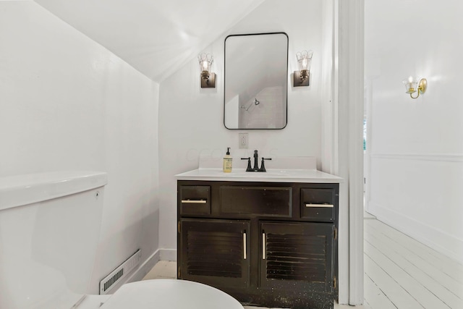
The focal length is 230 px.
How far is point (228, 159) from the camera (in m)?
1.751
